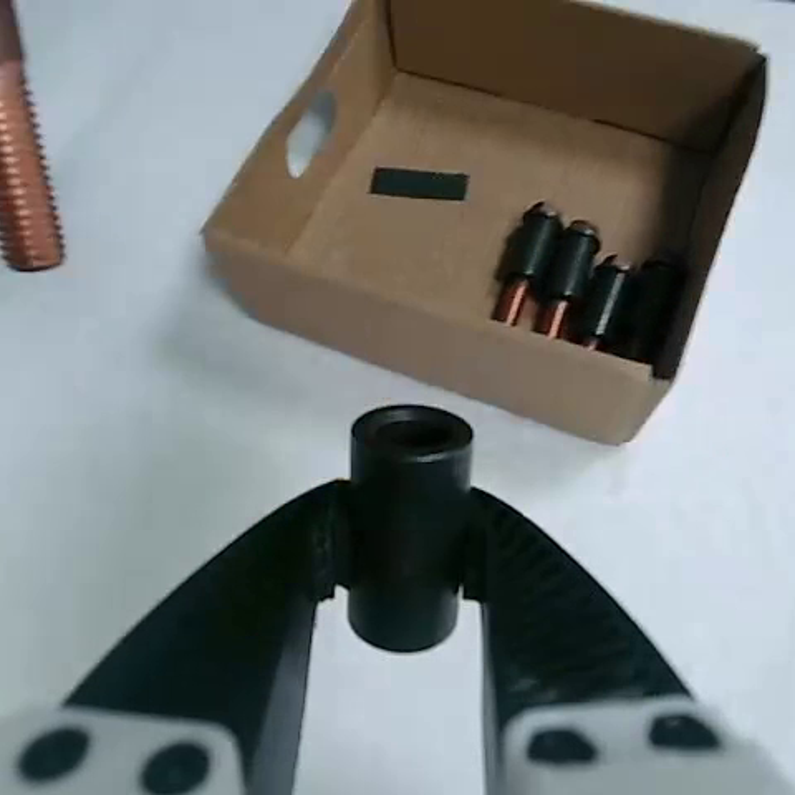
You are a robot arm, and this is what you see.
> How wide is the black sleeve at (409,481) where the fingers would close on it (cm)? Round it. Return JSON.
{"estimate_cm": 2}
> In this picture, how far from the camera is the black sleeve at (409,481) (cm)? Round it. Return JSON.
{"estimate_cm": 12}
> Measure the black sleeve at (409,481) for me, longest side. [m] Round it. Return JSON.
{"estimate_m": 0.05}
